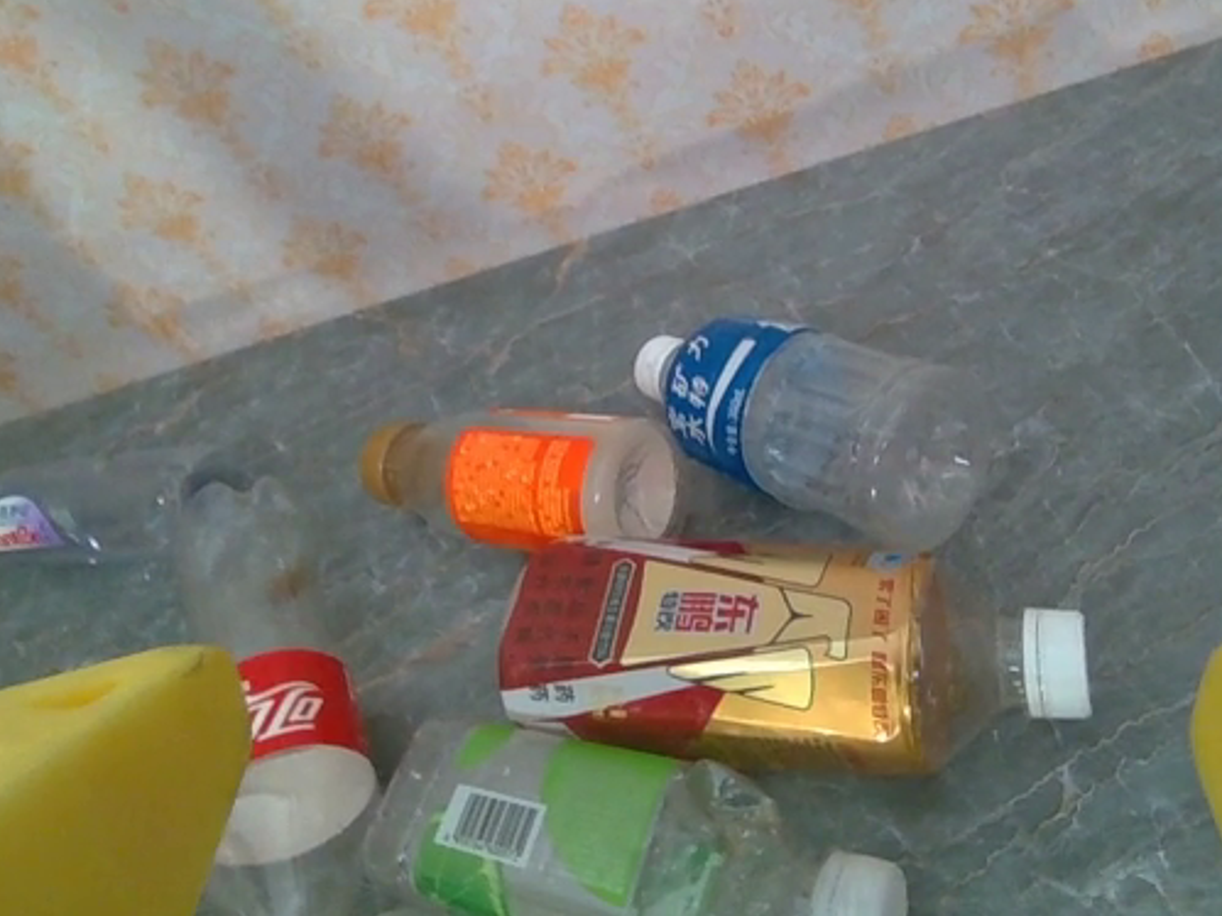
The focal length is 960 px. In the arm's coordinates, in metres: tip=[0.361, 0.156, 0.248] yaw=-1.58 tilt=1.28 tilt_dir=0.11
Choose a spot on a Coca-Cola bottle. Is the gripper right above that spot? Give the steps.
Coca-Cola bottle: at (290, 870)
Where the gripper would land: below the image
Error right in the image: about -0.223 m
Error up in the image: about 0.057 m
Image right, in the arm's axes = (cos(yaw), sin(yaw)) = (cos(-1.58), sin(-1.58)) = (-0.009, -1.000)
Image up, in the arm's axes = (-sin(yaw), cos(yaw)) = (1.000, -0.009)
Move = error right * image right + error up * image up = -0.223 * (-0.009, -1.000) + 0.057 * (1.000, -0.009) = (0.059, 0.222) m
Goal = tip + move = (0.361, 0.156) + (0.059, 0.222) = (0.420, 0.378) m
Distance to move = sqrt(0.059^2 + 0.222^2) = 0.230 m
Lined up (within 0.02 m)? 0.230 >= 0.02, so no
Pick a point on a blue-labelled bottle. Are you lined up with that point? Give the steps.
Blue-labelled bottle: at (855, 434)
Where the gripper would land: below the image
Error right in the image: about -0.014 m
Error up in the image: about 0.160 m
Image right, in the arm's axes = (cos(yaw), sin(yaw)) = (cos(-1.58), sin(-1.58)) = (-0.009, -1.000)
Image up, in the arm's axes = (-sin(yaw), cos(yaw)) = (1.000, -0.009)
Move = error right * image right + error up * image up = -0.014 * (-0.009, -1.000) + 0.160 * (1.000, -0.009) = (0.160, 0.013) m
Goal = tip + move = (0.361, 0.156) + (0.160, 0.013) = (0.521, 0.169) m
Distance to move = sqrt(0.160^2 + 0.013^2) = 0.161 m
Lined up (within 0.02 m)? 0.161 >= 0.02, so no
